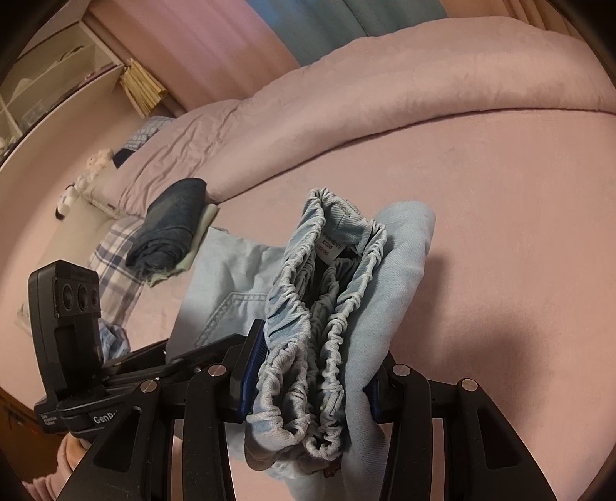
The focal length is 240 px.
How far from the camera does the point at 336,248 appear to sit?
0.106 meters

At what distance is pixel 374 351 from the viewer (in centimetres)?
7.5

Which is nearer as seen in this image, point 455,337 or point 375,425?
point 375,425

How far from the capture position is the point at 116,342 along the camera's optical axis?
41.6cm

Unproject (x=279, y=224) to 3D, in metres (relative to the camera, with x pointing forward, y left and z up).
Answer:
(0.334, 0.042, 0.054)

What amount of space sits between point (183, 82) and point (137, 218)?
844 millimetres

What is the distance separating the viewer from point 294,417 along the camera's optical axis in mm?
68

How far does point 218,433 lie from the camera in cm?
4.8

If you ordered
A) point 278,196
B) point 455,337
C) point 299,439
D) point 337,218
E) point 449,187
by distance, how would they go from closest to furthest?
1. point 299,439
2. point 337,218
3. point 455,337
4. point 449,187
5. point 278,196

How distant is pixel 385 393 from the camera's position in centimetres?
6.8

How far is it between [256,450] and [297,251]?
8.0cm

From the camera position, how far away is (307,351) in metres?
0.082

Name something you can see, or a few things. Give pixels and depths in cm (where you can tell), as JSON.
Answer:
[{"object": "pink bedsheet", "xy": [501, 239], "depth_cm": 14.0}, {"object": "bunched elastic waistband", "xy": [312, 328]}]

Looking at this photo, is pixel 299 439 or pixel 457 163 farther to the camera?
pixel 457 163

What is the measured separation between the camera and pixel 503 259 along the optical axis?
0.132 m

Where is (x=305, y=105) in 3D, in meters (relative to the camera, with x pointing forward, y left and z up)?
(0.379, 0.006, 0.298)

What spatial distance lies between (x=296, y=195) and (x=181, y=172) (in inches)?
24.32

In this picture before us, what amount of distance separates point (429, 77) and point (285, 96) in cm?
60.8
